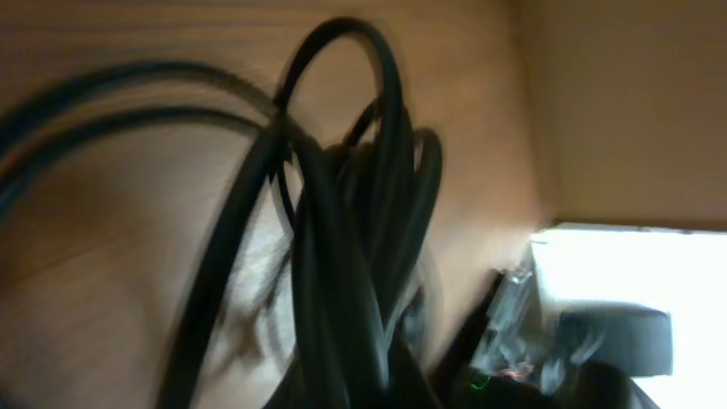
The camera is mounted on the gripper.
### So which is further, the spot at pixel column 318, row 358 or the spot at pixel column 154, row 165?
spot at pixel column 154, row 165

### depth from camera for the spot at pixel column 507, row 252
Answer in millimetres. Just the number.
576

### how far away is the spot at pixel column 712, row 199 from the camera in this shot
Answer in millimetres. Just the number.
678

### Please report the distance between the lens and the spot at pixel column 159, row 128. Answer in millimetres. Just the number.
176

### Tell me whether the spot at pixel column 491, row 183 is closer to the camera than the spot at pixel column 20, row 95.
No.

